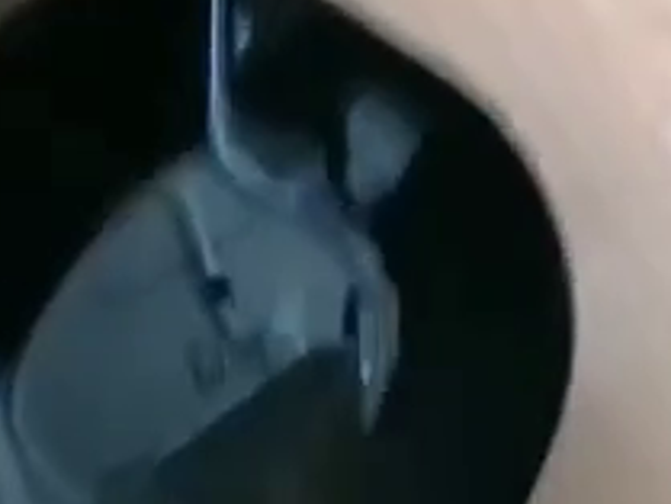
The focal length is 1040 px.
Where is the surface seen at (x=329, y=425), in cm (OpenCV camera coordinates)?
(0.0, 1.4, 8.6)

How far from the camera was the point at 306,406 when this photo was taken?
0.088 m

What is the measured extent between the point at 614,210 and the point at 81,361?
0.073 metres

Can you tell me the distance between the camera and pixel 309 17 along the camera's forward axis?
12.6cm

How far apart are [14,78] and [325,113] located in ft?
0.129

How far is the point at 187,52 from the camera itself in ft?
0.437

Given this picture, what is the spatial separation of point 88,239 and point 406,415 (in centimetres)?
4.7

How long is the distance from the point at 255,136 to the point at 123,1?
0.078ft

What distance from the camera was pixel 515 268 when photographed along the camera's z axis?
123 mm

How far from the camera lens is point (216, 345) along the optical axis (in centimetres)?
13.1

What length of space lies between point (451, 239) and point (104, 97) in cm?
4.8

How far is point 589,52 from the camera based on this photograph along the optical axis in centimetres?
14.6

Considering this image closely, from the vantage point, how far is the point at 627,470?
0.432 feet

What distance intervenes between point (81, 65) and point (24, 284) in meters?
0.028

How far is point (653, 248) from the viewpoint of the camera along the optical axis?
0.138m

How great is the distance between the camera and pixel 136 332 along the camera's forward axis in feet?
0.438

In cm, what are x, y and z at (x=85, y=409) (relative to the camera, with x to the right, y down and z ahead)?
(-3.0, 1.9, 13.1)

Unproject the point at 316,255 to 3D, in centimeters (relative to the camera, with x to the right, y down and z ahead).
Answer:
(-0.2, 0.0, 13.0)
